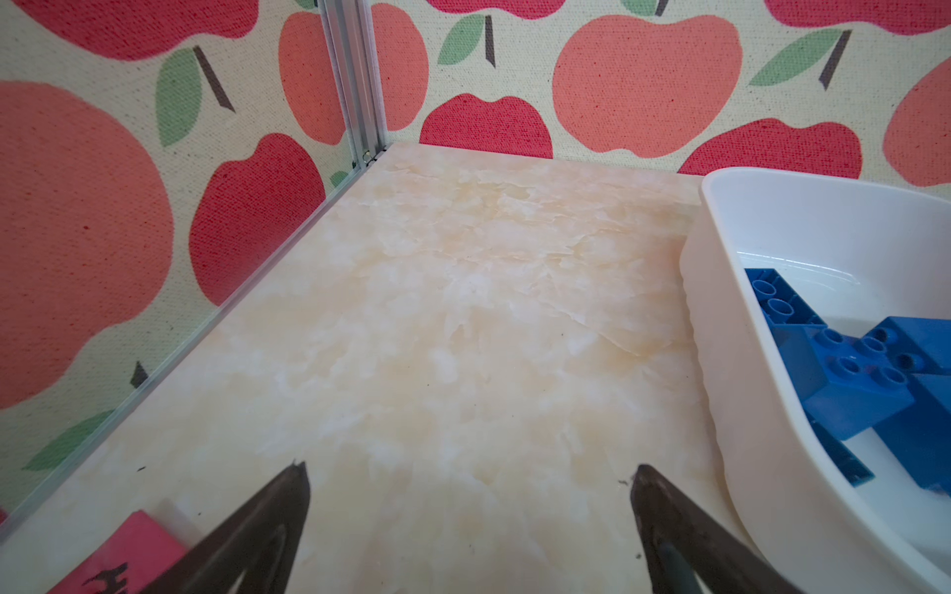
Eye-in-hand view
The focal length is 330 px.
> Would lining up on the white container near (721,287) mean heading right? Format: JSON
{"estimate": true}
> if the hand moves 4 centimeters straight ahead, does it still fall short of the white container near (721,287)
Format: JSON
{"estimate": true}
